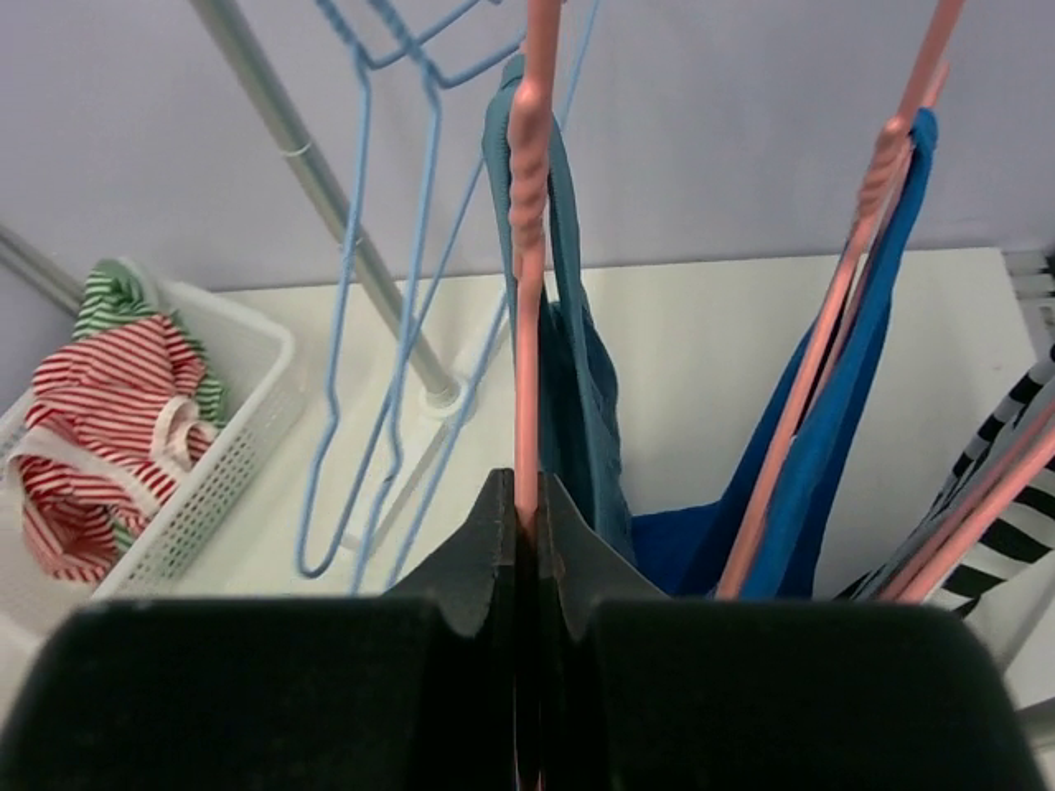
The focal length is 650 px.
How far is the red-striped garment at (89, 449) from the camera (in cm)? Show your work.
Physical size ≈ 23.0 cm
Opposite edges: (23, 535), (180, 335)
Apparent size = √((180 − 23)² + (535 − 335)²) = 254 px
Depth = focal length × physical size / apparent size = 650 × 23.0 / 254 = 58.9 cm
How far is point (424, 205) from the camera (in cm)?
66.2
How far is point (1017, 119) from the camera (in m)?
0.533
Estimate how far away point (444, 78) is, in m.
0.547
